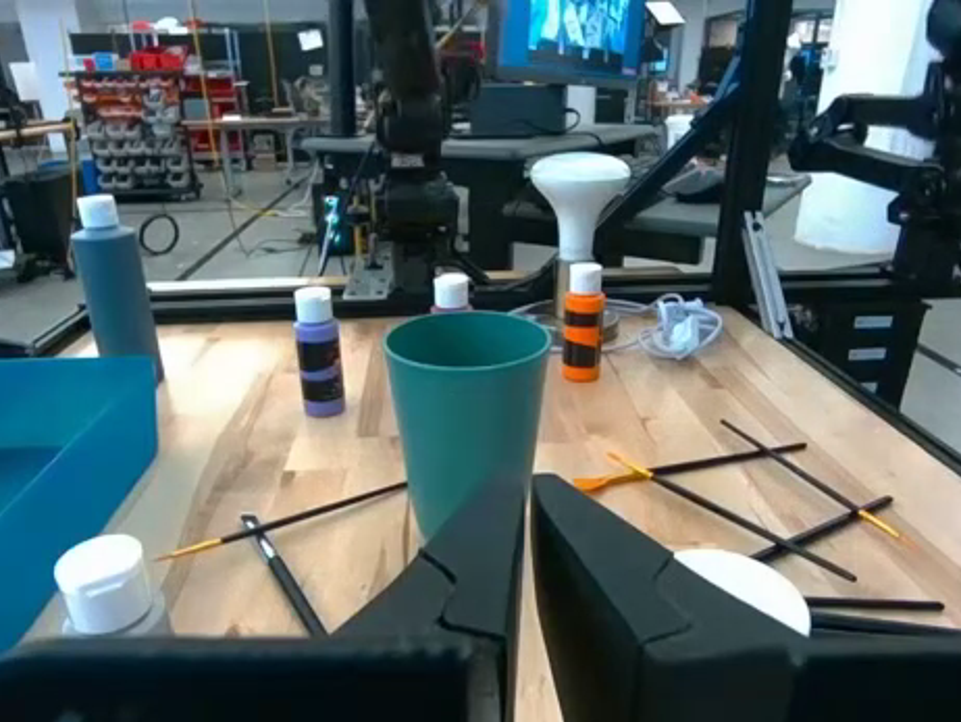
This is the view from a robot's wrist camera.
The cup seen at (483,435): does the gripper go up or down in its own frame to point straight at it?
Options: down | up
down
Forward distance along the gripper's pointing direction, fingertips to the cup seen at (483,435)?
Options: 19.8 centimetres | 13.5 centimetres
19.8 centimetres
